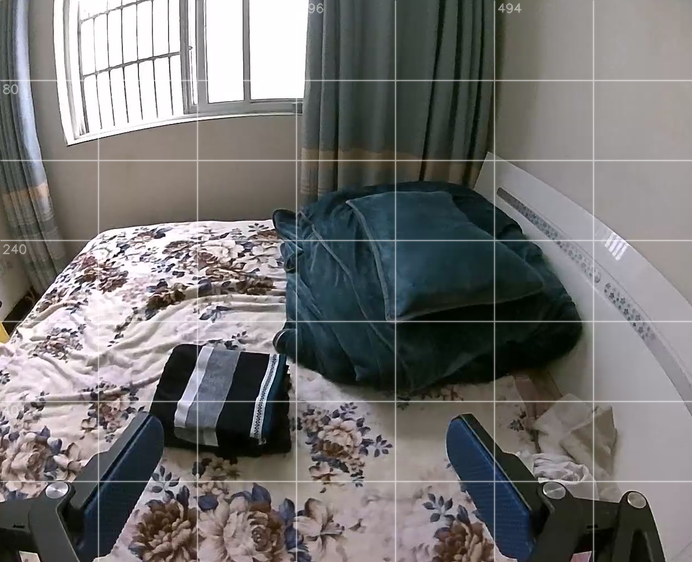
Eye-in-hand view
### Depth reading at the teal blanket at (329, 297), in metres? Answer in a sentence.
The teal blanket at (329, 297) is at a depth of 0.882 m.

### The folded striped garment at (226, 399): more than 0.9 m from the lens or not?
No.

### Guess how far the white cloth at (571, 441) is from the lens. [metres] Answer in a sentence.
From where the picture was taken, the white cloth at (571, 441) is about 0.580 m away.

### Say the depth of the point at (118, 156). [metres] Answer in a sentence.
The distance between the camera and the point at (118, 156) comes out to 1.397 m.

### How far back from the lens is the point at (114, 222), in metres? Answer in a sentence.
The distance between the camera and the point at (114, 222) comes out to 1.567 m.

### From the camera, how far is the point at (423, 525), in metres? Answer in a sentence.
The camera sees the point at (423, 525) at a depth of 0.522 m.

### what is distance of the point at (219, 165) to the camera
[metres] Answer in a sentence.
Along the camera's viewing axis, the point at (219, 165) is 1.526 m out.

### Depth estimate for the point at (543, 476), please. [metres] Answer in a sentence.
Along the camera's viewing axis, the point at (543, 476) is 0.543 m out.

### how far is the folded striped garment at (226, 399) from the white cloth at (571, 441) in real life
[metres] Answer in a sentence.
Measured point to point, the white cloth at (571, 441) and the folded striped garment at (226, 399) are 0.763 m apart.

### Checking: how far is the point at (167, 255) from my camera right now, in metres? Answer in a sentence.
The point at (167, 255) lies at roughly 1.174 m from the camera.

